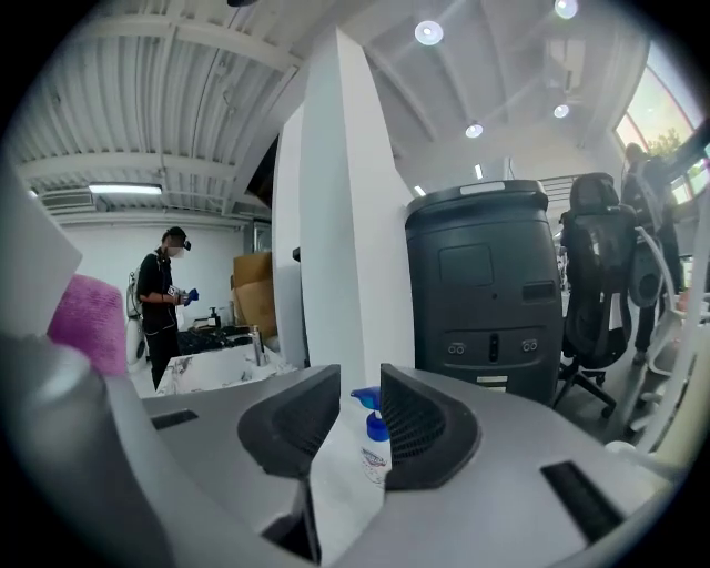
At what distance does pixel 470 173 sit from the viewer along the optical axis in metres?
4.057

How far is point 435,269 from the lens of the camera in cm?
49.1

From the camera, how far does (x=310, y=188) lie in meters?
0.414

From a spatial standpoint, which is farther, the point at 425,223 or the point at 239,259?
the point at 239,259

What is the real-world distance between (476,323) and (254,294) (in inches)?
54.48

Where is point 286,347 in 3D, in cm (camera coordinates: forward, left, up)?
(111.2, 49.6, -46.9)

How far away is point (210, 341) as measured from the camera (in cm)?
89.9

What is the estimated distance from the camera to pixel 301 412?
0.217 feet

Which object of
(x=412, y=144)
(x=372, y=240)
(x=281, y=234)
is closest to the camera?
(x=372, y=240)

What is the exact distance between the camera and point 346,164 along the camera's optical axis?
0.325m

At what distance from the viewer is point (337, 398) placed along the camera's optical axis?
9.9cm

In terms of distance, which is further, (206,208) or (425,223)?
(206,208)

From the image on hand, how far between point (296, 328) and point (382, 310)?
966mm

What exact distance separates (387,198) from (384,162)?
5.29 inches

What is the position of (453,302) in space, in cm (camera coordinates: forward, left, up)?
(46.2, -29.3, -5.9)

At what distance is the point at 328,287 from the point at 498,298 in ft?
1.543

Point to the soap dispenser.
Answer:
(375, 440)

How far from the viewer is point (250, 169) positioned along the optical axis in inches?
67.05
